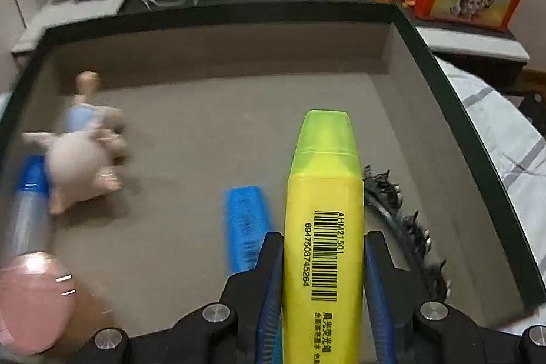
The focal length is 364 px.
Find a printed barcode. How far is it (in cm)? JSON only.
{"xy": [323, 268], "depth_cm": 10.5}
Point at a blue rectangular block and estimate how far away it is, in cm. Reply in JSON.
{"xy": [245, 228], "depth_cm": 18.8}
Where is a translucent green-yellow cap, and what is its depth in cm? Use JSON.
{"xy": [326, 129], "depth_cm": 13.7}
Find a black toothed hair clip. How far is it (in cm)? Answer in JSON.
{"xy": [401, 216], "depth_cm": 21.2}
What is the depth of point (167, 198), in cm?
20.6
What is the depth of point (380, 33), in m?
0.275
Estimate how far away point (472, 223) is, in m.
0.179
